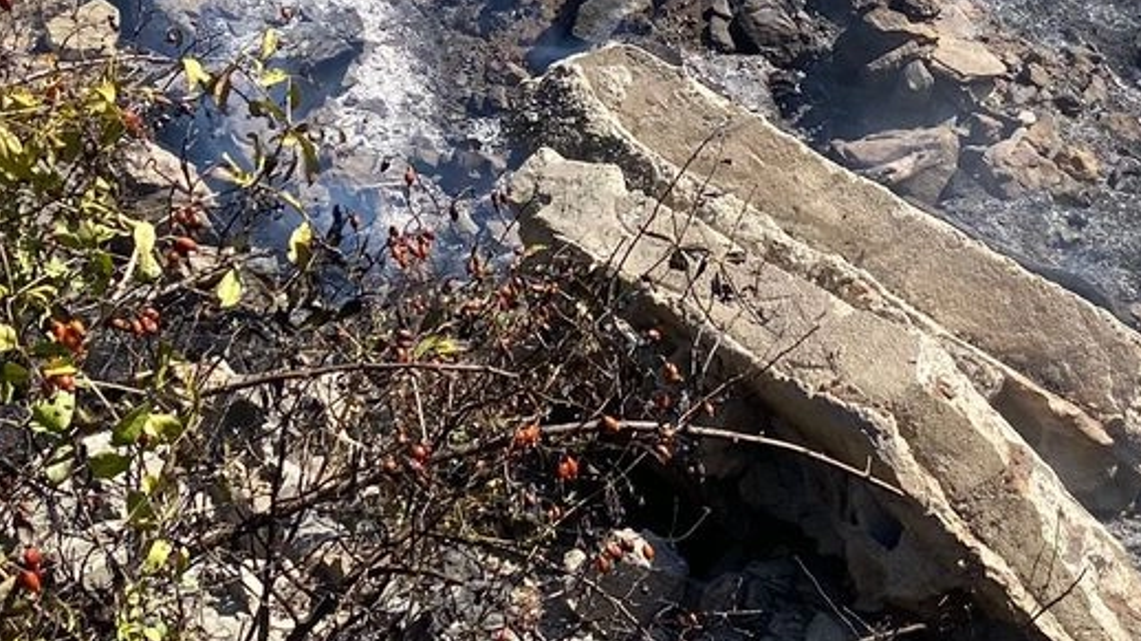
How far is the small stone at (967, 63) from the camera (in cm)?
747.7
